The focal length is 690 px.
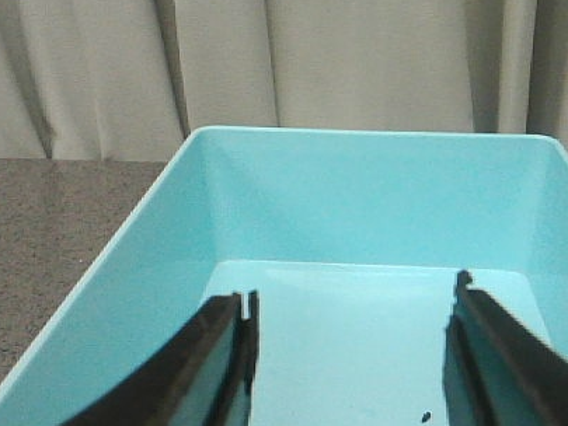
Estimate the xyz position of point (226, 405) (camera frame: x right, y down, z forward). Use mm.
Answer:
(-8, 29, 106)

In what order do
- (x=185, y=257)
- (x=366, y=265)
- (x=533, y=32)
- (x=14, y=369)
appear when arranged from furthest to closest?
1. (x=533, y=32)
2. (x=366, y=265)
3. (x=185, y=257)
4. (x=14, y=369)

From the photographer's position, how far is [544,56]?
61.1 cm

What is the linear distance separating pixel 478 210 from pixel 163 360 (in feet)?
1.276

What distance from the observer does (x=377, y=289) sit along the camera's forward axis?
45.7 centimetres

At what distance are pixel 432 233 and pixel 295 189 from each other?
0.099m

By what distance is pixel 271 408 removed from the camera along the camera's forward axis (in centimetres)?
36.4

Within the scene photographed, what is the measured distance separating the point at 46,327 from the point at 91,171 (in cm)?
40.5

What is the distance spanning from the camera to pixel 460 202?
1.485ft

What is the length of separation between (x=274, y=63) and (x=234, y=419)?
0.541 meters

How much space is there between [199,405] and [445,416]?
0.944ft

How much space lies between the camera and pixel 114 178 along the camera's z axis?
63.5 cm

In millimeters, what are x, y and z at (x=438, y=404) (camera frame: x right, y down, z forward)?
(81, 100, 361)

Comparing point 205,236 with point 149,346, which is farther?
point 205,236

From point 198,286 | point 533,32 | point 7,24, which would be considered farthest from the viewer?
point 7,24

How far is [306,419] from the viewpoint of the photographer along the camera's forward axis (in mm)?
355

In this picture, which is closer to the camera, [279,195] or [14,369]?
[14,369]

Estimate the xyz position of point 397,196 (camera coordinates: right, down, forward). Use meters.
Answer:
(0.076, -0.011, 0.457)

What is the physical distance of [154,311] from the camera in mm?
372

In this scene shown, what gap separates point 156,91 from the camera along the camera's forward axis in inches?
24.65

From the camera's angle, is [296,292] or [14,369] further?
[296,292]

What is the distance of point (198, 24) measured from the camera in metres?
0.589
